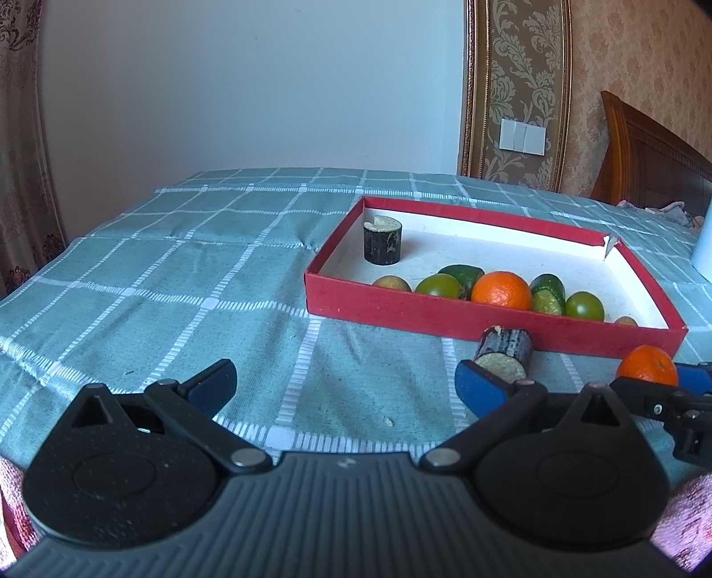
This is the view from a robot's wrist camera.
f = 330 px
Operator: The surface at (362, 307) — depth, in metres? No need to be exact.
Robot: Approx. 0.22 metres.
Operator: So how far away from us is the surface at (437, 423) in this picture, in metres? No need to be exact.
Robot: Approx. 0.16 metres.
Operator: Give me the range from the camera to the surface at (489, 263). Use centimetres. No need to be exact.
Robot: Approx. 31 centimetres.
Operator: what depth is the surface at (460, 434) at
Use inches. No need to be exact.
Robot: Approx. 3 inches.
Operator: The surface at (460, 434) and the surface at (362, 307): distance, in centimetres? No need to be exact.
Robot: Approx. 15 centimetres.
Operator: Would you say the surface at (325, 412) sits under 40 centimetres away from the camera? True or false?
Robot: True.
